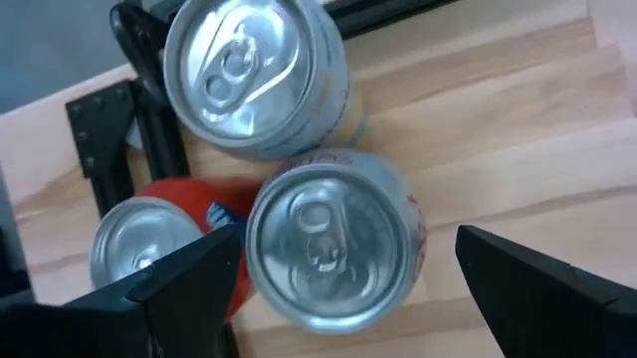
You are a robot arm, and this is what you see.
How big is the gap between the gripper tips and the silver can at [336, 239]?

0.8 cm

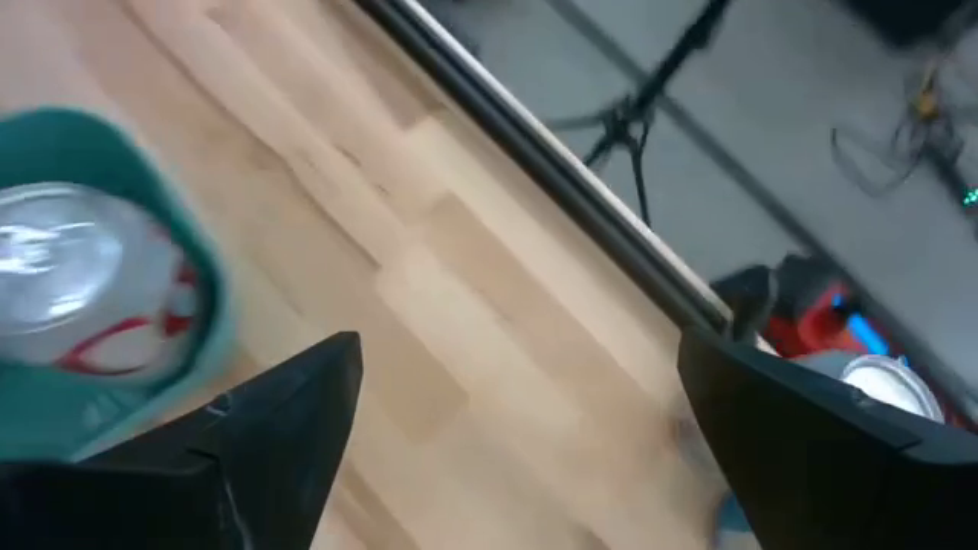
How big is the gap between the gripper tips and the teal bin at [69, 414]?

26.8 cm

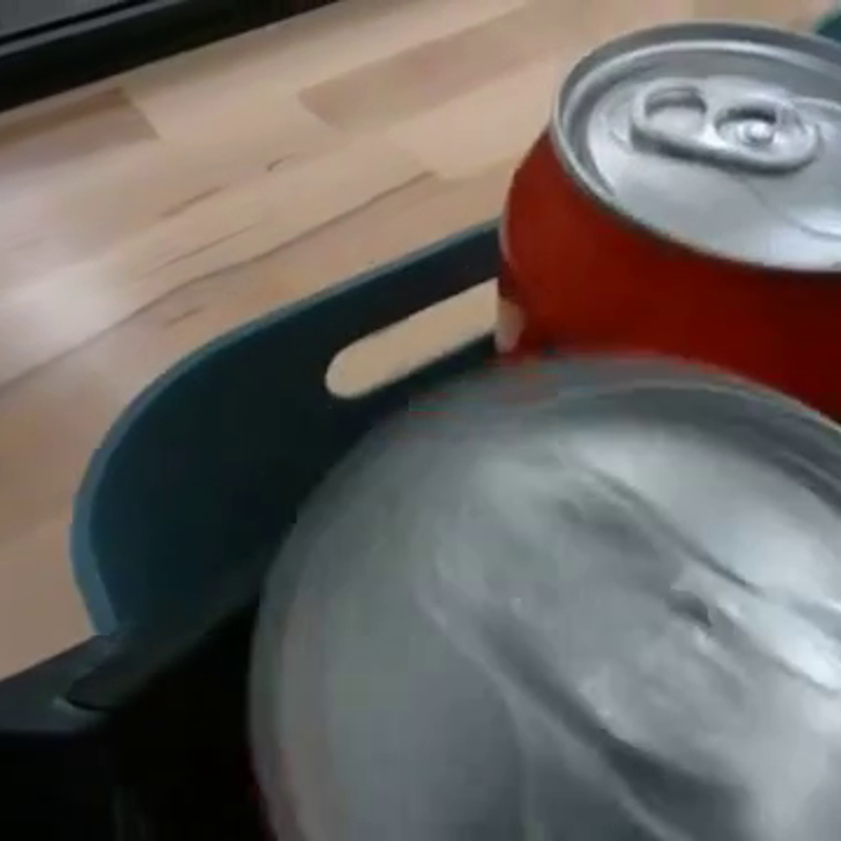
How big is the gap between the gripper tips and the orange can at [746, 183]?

5.5 cm

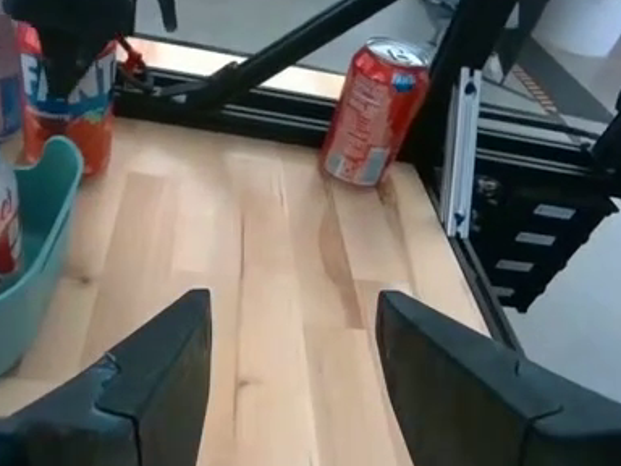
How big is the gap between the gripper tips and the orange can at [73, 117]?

31.2 cm

